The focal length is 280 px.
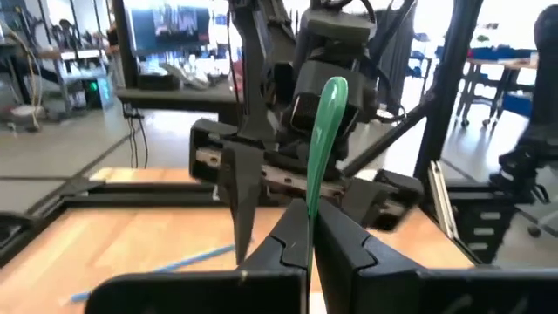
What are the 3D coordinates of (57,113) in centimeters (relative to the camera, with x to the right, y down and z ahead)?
(-300.4, -61.8, 374.2)

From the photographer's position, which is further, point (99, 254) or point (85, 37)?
point (85, 37)

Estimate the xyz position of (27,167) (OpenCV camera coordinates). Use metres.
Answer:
(-2.270, 0.071, 2.498)

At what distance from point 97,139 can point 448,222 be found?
3601 mm

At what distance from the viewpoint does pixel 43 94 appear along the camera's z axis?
3.812 m

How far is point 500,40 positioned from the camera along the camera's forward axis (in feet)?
12.217

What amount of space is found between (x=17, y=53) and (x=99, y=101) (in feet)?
3.489

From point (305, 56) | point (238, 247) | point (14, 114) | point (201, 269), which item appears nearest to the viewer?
point (238, 247)

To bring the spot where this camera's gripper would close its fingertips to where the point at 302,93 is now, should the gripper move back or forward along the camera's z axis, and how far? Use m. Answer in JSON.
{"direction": "forward", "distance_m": 0.088}

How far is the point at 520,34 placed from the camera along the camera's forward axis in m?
3.580

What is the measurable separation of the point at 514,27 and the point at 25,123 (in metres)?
6.257

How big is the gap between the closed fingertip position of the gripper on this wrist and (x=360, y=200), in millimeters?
107

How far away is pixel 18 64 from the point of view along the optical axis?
11.517ft

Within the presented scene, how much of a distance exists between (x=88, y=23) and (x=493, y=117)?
591.5 centimetres

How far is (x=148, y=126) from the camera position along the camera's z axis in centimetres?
358.6

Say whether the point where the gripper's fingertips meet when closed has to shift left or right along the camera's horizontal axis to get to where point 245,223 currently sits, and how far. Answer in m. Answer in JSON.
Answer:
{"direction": "left", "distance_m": 0.033}

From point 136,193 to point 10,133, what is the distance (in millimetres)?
3911

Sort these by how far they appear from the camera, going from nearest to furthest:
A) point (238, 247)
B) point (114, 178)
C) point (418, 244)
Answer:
1. point (238, 247)
2. point (418, 244)
3. point (114, 178)

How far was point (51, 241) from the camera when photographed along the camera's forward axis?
458 mm

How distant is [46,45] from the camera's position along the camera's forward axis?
3.827m

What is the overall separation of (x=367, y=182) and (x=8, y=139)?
421.8cm

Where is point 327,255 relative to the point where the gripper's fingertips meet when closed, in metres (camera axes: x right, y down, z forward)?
(0.003, 0.008, -0.029)

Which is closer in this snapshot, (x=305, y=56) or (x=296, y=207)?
(x=296, y=207)

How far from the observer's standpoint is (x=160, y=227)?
0.505 metres

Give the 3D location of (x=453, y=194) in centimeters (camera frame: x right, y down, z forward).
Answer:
(38.8, 7.9, 63.0)

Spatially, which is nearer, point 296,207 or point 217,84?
point 296,207

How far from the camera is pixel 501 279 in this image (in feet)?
0.114
